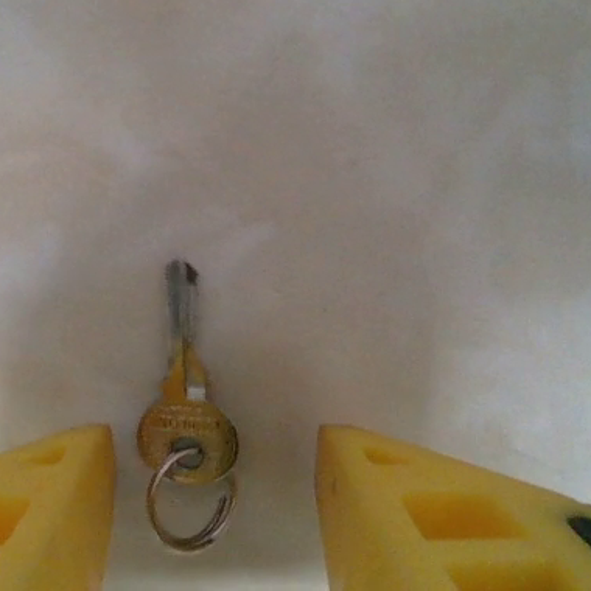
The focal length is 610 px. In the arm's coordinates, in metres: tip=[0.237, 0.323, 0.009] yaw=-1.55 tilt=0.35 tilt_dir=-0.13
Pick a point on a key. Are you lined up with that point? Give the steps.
Key: at (184, 420)
Where the gripper would land: (217, 455)
Gap right in the image ≈ -0.005 m
Gap up in the image ≈ 0.006 m
Image right, in the arm's axes = (cos(yaw), sin(yaw)) = (cos(-1.55), sin(-1.55)) = (0.021, -1.000)
Image up, in the arm's axes = (-sin(yaw), cos(yaw)) = (1.000, 0.021)
Move = gap right * image right + gap up * image up = -0.005 * (0.021, -1.000) + 0.006 * (1.000, 0.021) = (0.006, 0.005) m
New position = tip + move = (0.237, 0.323) + (0.006, 0.005) = (0.243, 0.328) m
Distance to move = sqrt(0.006^2 + 0.005^2) = 0.008 m
Lined up (within 0.02 m)? 0.008 < 0.02, so yes
